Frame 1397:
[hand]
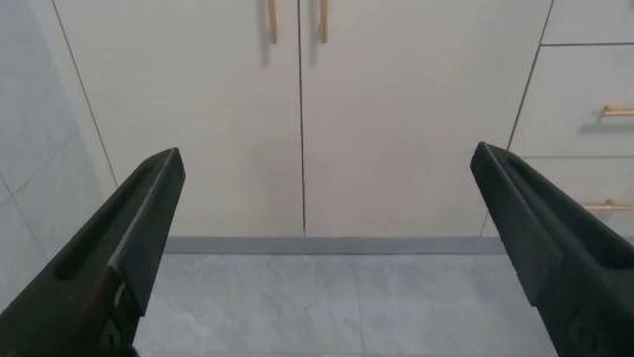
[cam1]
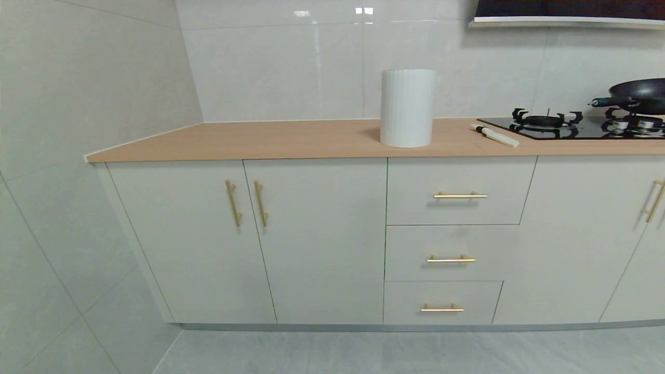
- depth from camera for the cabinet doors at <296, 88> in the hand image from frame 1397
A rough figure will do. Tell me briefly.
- Roughly 72 centimetres.
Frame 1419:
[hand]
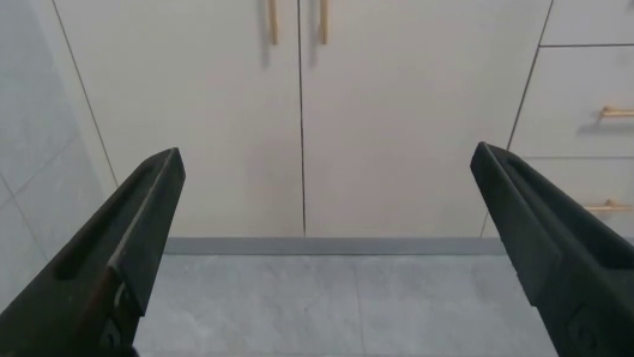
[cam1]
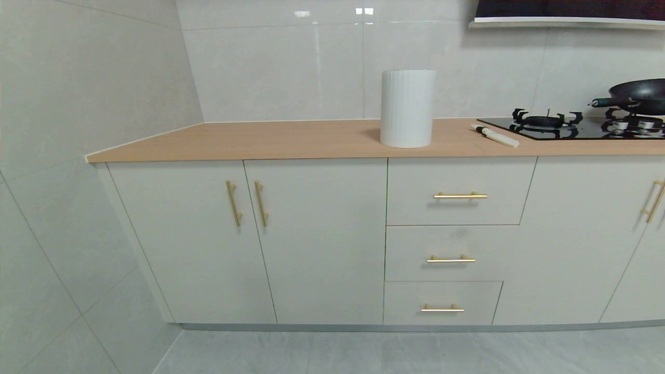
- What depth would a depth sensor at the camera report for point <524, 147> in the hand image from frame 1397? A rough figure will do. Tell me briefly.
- Its depth is about 80 centimetres.
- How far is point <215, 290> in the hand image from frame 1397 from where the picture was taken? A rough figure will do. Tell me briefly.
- It's roughly 95 centimetres from the lens.
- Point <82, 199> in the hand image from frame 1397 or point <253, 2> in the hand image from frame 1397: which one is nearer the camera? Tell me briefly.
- Point <253, 2> in the hand image from frame 1397, it seems.
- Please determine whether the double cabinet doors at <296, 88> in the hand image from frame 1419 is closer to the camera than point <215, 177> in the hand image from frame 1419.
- yep
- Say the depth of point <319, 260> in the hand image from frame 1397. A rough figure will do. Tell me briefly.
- Approximately 103 centimetres.
